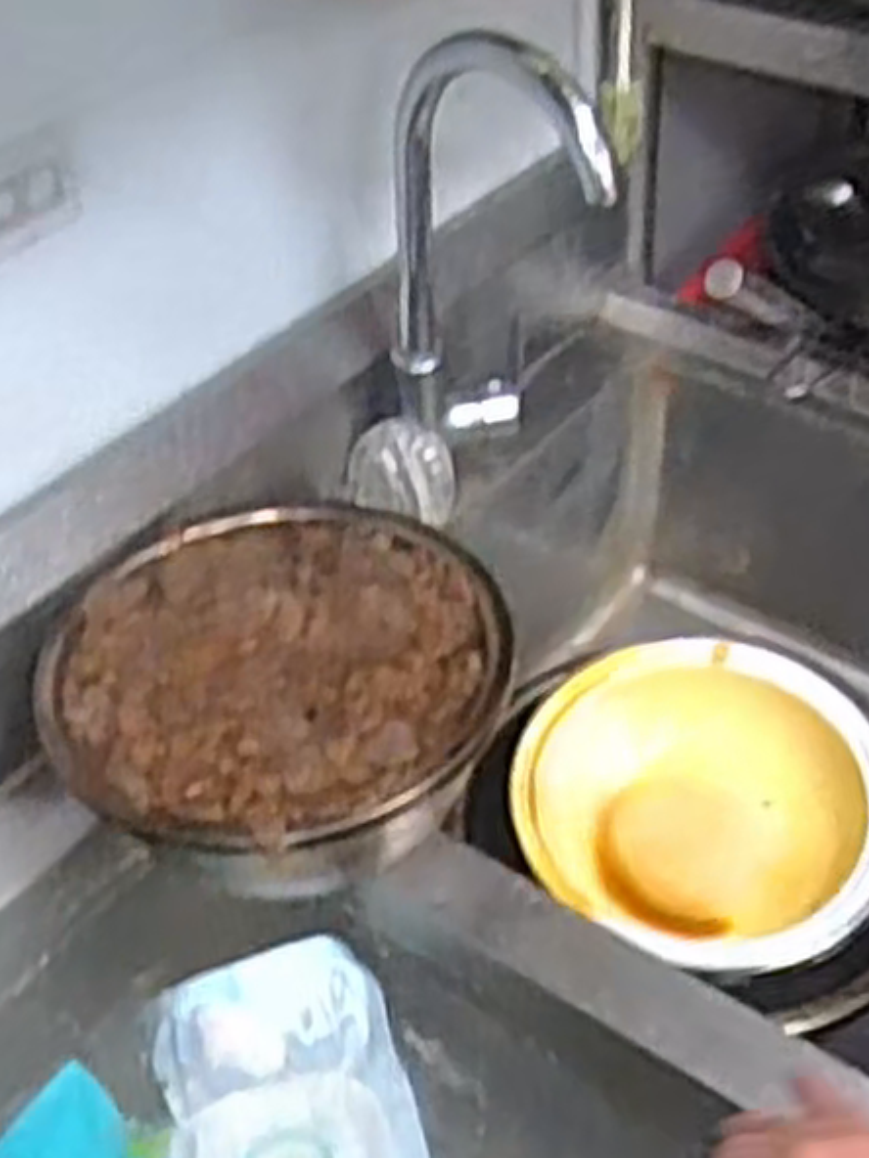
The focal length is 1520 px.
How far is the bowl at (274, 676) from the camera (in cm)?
91.6
